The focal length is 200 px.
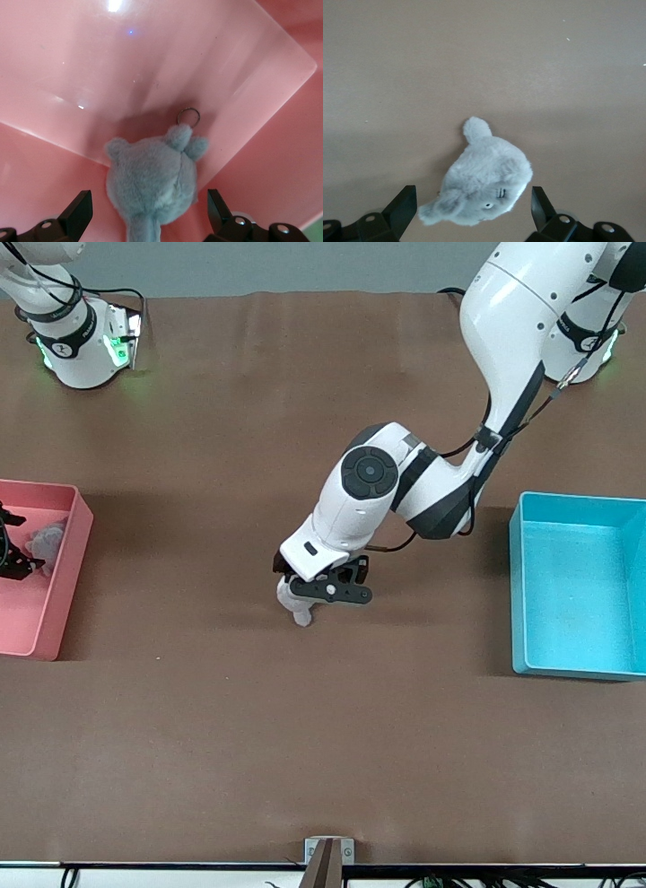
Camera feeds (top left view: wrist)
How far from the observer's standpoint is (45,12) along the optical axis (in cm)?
15.1

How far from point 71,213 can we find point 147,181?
6.6 centimetres

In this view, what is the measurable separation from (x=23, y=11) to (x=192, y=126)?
18.0 cm

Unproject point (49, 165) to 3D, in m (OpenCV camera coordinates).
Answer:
(-0.110, 0.043, 0.189)

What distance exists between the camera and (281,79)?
20.0 centimetres

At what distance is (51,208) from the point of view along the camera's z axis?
16.3 cm

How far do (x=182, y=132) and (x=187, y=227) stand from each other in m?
0.127

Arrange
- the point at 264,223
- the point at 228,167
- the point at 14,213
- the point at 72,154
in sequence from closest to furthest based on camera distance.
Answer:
the point at 14,213, the point at 264,223, the point at 72,154, the point at 228,167

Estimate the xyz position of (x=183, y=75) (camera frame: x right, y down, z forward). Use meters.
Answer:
(0.020, -0.044, 0.187)

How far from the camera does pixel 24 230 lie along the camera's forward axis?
14.1 cm

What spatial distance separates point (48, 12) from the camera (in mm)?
151

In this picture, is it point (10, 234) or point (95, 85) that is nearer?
point (10, 234)

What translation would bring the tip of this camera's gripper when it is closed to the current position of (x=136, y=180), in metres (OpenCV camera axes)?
(-0.012, -0.009, 0.005)

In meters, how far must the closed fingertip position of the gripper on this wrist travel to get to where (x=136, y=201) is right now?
0.015

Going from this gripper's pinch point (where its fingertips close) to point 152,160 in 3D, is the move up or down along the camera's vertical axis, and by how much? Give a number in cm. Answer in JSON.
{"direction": "up", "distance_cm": 2.6}

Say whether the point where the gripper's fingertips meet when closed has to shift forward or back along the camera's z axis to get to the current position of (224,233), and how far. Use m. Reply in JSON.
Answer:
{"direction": "back", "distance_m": 0.071}

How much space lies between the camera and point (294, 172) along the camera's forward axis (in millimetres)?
179

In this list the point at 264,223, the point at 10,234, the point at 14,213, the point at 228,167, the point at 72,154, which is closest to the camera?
the point at 10,234

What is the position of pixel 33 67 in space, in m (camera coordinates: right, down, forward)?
(-0.113, -0.048, 0.169)

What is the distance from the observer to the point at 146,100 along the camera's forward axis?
0.640ft

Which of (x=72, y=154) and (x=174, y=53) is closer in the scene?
(x=174, y=53)

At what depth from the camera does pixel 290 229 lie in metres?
0.093

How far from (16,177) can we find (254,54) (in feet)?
0.784

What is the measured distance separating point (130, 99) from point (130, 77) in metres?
0.022

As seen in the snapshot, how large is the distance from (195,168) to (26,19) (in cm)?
19.4

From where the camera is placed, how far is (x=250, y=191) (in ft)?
0.676

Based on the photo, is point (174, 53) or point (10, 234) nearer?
point (10, 234)
